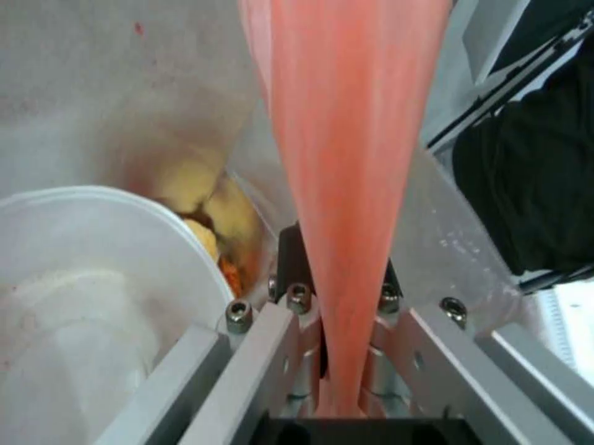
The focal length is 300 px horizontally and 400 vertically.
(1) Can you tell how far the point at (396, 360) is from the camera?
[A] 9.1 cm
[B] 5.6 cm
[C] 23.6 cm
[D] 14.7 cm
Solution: A
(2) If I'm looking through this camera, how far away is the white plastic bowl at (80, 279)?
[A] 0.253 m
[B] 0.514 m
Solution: A
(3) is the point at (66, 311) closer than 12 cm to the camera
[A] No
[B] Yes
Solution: A
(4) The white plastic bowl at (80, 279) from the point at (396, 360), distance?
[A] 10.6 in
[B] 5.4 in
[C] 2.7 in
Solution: A
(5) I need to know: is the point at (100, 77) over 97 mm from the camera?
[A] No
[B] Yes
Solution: B
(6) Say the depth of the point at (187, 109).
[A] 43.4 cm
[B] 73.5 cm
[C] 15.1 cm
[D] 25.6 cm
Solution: D
